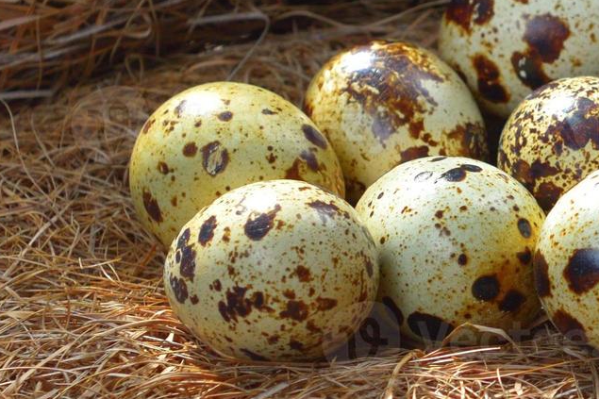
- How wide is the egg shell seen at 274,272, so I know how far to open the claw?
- The real width of the egg shell seen at 274,272 is roughly 24mm.
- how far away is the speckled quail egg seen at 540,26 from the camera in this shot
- The depth at the speckled quail egg seen at 540,26 is 300mm.
